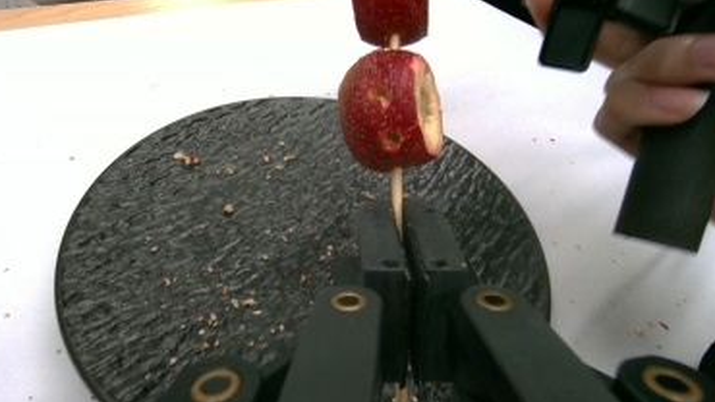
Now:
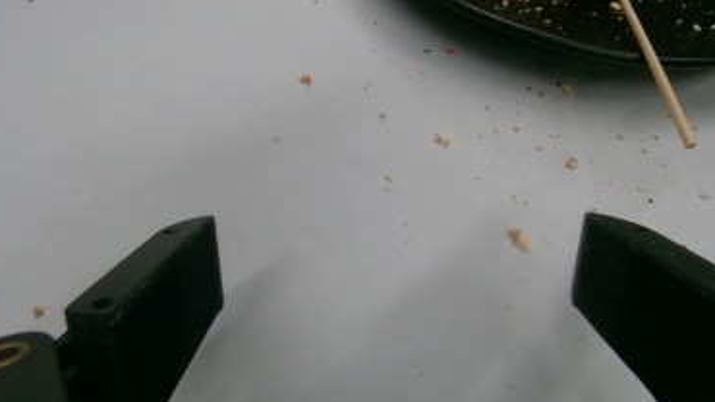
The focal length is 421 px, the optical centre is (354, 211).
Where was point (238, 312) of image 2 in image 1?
out of view
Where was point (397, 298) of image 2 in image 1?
out of view
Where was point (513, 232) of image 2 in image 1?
out of view
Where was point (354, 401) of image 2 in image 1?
out of view
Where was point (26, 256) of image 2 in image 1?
out of view
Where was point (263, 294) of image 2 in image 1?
out of view
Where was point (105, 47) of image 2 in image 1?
out of view
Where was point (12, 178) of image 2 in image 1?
out of view
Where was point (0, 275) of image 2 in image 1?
out of view
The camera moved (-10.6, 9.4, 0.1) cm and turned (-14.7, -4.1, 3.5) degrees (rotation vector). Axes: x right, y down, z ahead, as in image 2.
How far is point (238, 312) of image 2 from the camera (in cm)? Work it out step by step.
Match in image 1: out of view, so can't triangulate
Depth: about 11.1 cm
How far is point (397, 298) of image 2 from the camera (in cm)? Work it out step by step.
Match in image 1: out of view, so can't triangulate
Depth: about 11.5 cm
